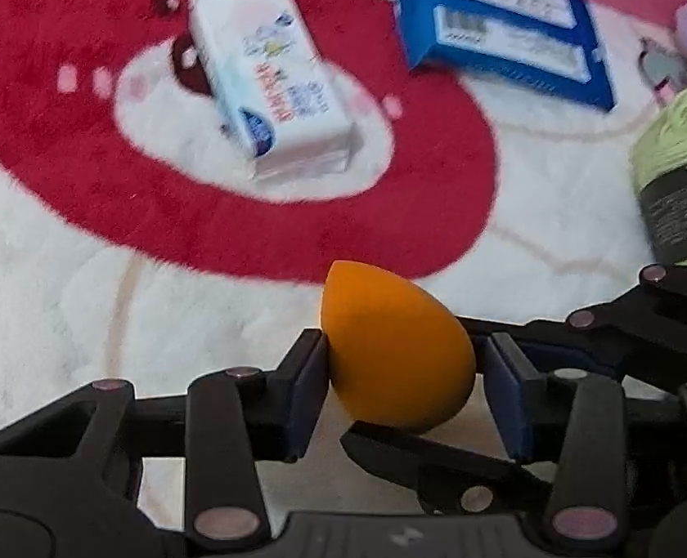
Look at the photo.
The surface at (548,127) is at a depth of 0.28 m.
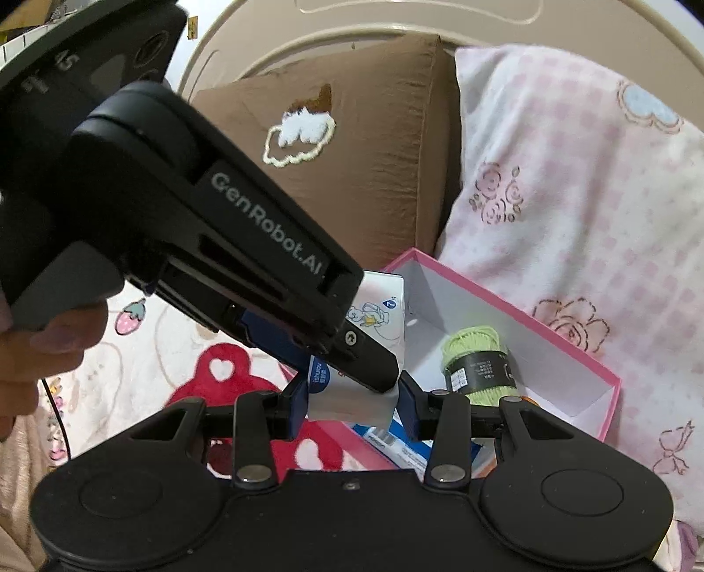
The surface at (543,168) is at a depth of 0.26 m.
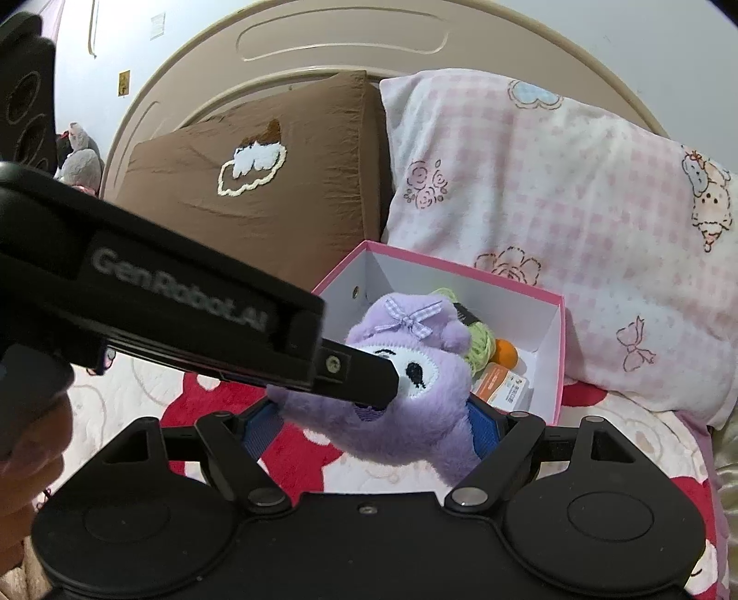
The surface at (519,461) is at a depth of 0.07 m.
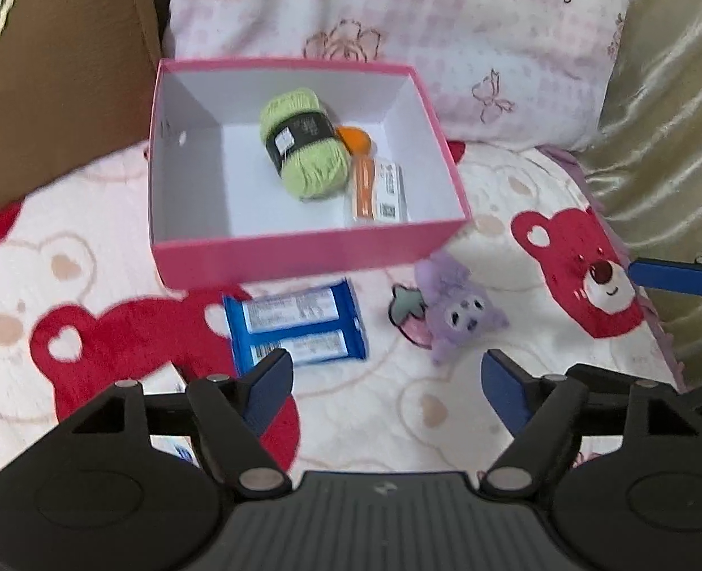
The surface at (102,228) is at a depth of 0.38 m.
